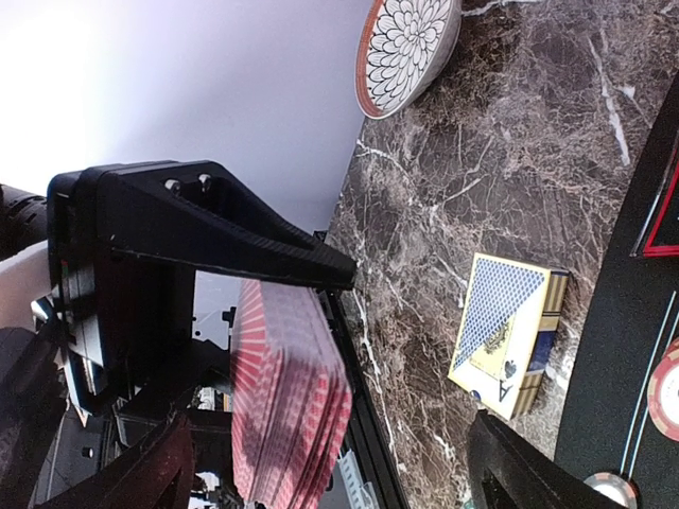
> Say the move that gets the fingers lined up with the patterned plate at (x=408, y=37).
A) right 8.7 centimeters, up 15.6 centimeters
B) right 8.7 centimeters, down 15.6 centimeters
C) left 8.7 centimeters, down 15.6 centimeters
D) left 8.7 centimeters, up 15.6 centimeters
A) right 8.7 centimeters, up 15.6 centimeters
> How far off is the patterned plate at (x=408, y=37) from whoever took this picture?
A) 35.0 centimeters
B) 20.5 centimeters
A) 35.0 centimeters
